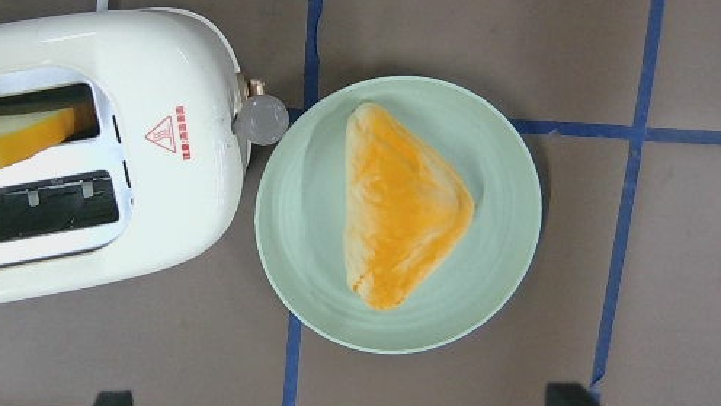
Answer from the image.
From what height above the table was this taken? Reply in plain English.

It's 467 millimetres up.

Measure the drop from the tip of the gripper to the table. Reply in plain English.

The tips are 322 millimetres up.

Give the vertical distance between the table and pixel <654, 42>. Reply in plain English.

It's 0 millimetres up.

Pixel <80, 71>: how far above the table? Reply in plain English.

Its height is 158 millimetres.

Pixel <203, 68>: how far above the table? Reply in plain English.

It's 152 millimetres up.

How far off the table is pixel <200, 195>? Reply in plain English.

It's 157 millimetres up.

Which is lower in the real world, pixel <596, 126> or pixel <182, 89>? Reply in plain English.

It's pixel <596, 126>.

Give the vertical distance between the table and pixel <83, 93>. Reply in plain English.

Its height is 140 millimetres.

